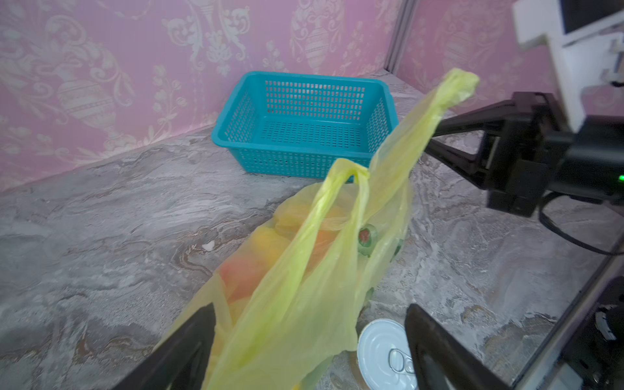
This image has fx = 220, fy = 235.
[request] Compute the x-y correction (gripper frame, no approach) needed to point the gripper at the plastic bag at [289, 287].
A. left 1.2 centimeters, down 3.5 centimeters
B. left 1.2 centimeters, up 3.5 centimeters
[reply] A. left 1.2 centimeters, down 3.5 centimeters
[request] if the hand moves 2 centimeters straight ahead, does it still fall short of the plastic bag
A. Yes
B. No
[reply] A. Yes
